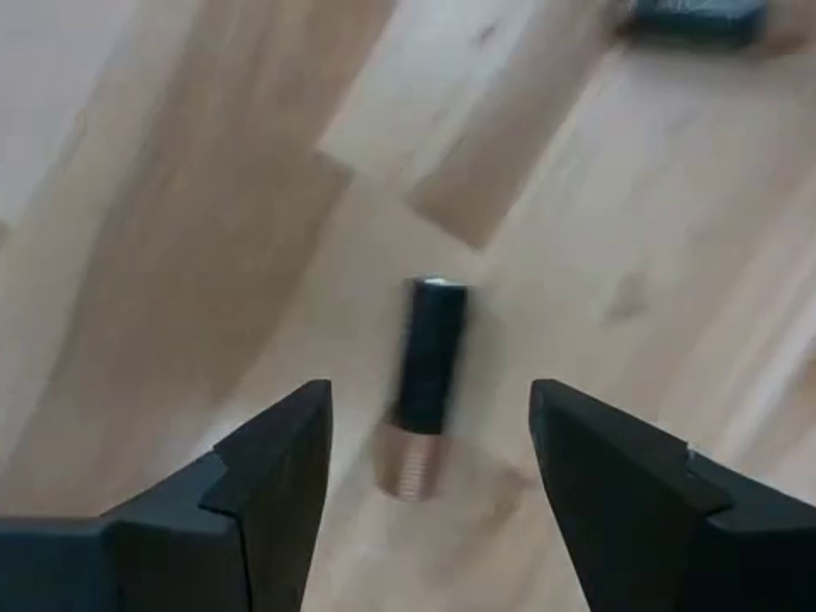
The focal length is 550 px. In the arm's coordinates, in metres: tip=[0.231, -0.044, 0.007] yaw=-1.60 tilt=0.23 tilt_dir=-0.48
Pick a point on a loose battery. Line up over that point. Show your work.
Loose battery: at (427, 383)
Spot straight below the gripper: (430, 391)
Offset right in the image ≈ -0.001 m
Offset up in the image ≈ 0.001 m
Image right, in the arm's axes = (cos(yaw), sin(yaw)) = (cos(-1.60), sin(-1.60)) = (-0.029, -1.000)
Image up, in the arm's axes = (-sin(yaw), cos(yaw)) = (1.000, -0.029)
Move = offset right × image right + offset up × image up = -0.001 × (-0.029, -1.000) + 0.001 × (1.000, -0.029) = (0.001, 0.001) m
Goal = tip + move = (0.231, -0.044) + (0.001, 0.001) = (0.232, -0.043) m
Length of the move = √(0.001² + 0.001²) = 0.001 m
Lined up to begin with (within 0.02 m)? 0.001 < 0.02, so yes
